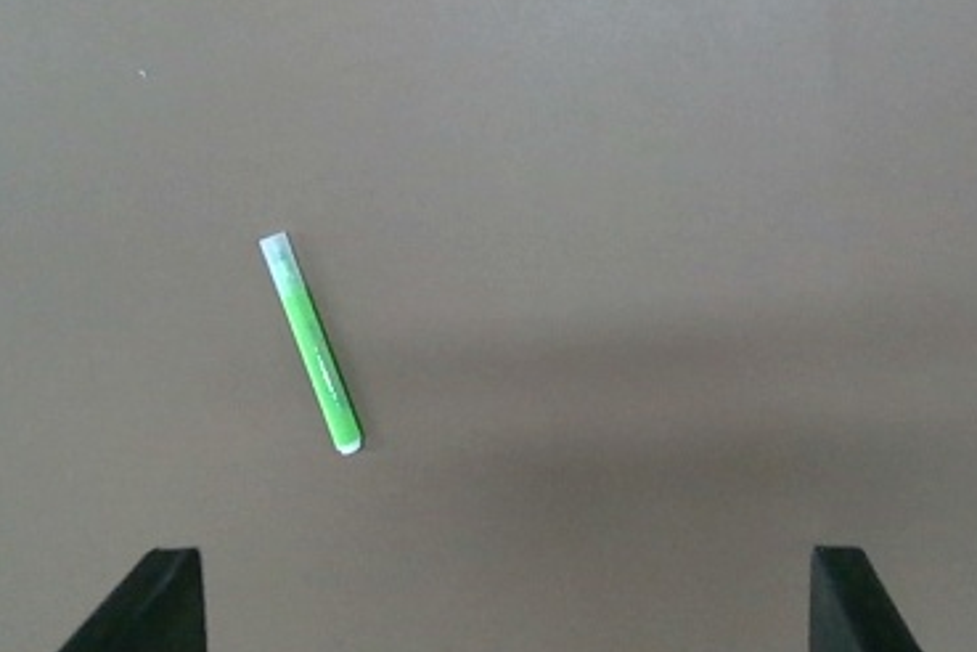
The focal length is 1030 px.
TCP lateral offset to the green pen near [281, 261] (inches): 6 left
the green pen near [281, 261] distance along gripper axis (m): 0.41
